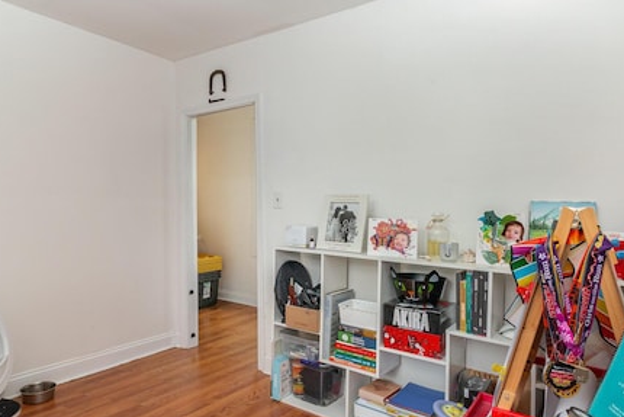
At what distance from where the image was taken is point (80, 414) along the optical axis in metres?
2.53

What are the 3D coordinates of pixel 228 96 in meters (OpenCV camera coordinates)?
(-0.67, -0.89, 3.46)

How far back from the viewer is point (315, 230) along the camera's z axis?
2.98 m

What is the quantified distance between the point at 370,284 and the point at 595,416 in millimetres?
1557

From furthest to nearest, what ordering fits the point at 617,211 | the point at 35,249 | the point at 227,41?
the point at 227,41, the point at 35,249, the point at 617,211

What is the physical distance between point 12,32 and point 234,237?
3.31 meters

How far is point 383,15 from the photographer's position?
2.78 m

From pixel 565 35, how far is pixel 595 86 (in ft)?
0.95

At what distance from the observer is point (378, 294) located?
259 cm

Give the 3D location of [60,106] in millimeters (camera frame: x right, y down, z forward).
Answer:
(-1778, -717, 2957)

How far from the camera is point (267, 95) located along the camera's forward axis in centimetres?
325

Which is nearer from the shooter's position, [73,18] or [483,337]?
[483,337]

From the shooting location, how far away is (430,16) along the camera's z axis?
8.62 ft

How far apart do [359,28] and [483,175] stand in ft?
3.99

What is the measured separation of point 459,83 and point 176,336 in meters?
2.98

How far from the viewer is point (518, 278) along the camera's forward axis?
158cm

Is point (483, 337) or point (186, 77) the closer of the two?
point (483, 337)

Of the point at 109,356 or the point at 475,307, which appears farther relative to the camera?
the point at 109,356

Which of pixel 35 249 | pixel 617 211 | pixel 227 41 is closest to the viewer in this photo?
pixel 617 211

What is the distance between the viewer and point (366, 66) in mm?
2833

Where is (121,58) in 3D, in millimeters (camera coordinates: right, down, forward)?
(-1515, -1184, 3364)

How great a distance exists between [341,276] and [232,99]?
1619mm

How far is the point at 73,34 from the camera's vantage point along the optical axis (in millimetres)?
3030
